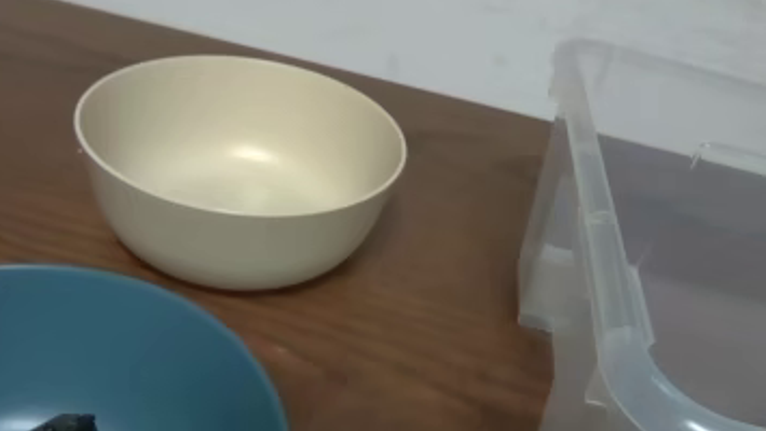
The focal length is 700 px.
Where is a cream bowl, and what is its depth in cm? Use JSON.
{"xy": [247, 156], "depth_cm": 43.9}
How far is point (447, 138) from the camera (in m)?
0.544
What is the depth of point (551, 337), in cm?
37.7
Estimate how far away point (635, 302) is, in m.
0.192
